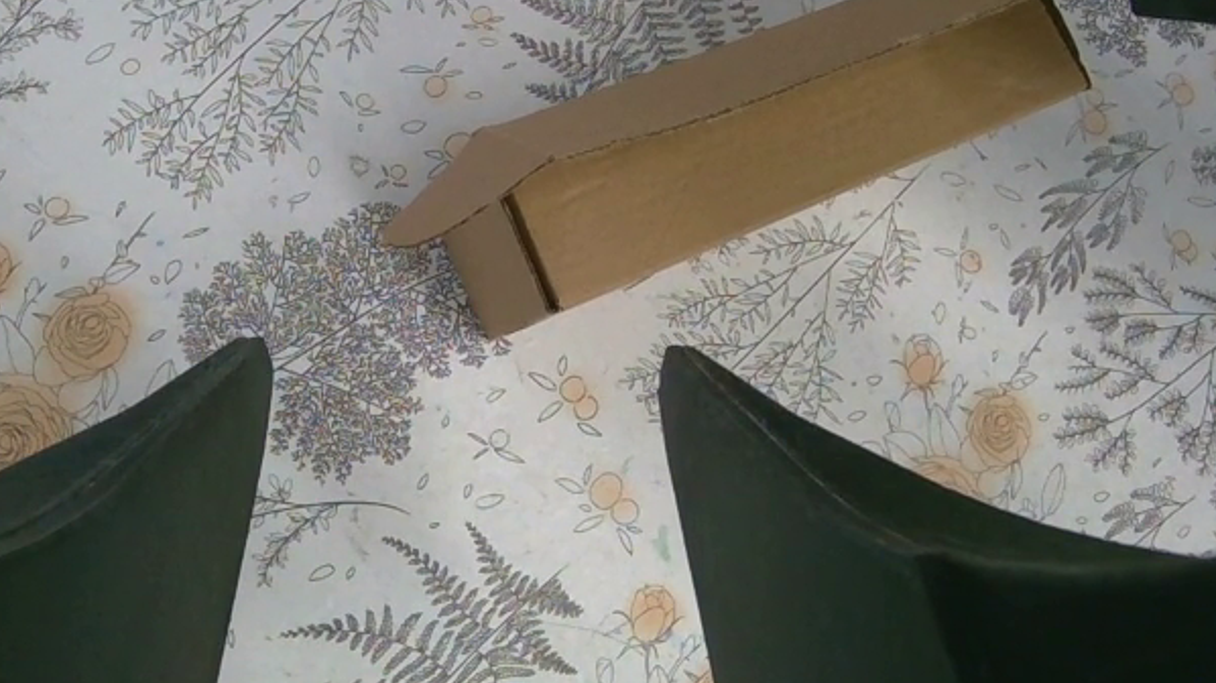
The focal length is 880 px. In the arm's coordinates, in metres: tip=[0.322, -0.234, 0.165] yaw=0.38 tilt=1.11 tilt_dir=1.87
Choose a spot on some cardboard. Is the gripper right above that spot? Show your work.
Cardboard: pixel (588, 192)
Going straight down, the gripper lands at: (402, 403)
Gap right in the image ≈ 0.040 m
Gap up in the image ≈ 0.050 m
Image right, in the arm's axes = (cos(yaw), sin(yaw)) = (cos(0.38), sin(0.38)) = (0.929, 0.371)
Image up, in the arm's axes = (-sin(yaw), cos(yaw)) = (-0.371, 0.929)
Move = gap right × image right + gap up × image up = 0.040 × (0.929, 0.371) + 0.050 × (-0.371, 0.929) = (0.019, 0.061) m
Target = tip + move = (0.322, -0.234) + (0.019, 0.061) = (0.341, -0.173) m
Distance to move = √(0.019² + 0.061²) = 0.064 m
Lined up (within 0.02 m)? 0.064 ≥ 0.02, so no
